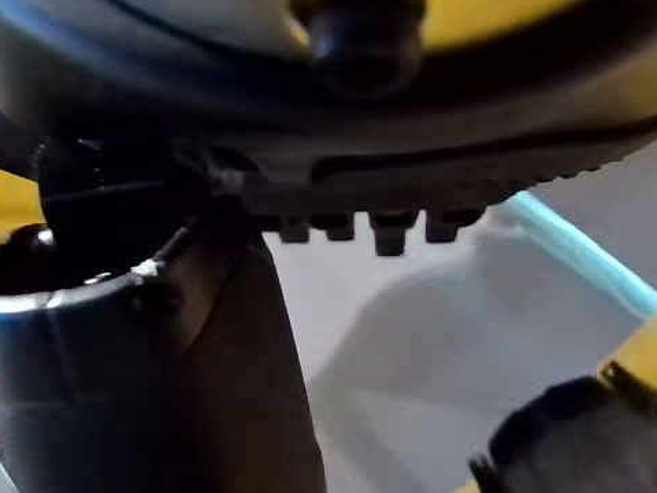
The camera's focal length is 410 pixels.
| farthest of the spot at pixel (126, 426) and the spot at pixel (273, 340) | spot at pixel (273, 340) |
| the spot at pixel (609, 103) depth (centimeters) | 6.2 |
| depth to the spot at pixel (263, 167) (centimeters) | 6.4 |
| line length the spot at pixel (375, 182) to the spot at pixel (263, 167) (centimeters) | 1.8 |
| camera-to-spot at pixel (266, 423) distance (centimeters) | 6.4 |
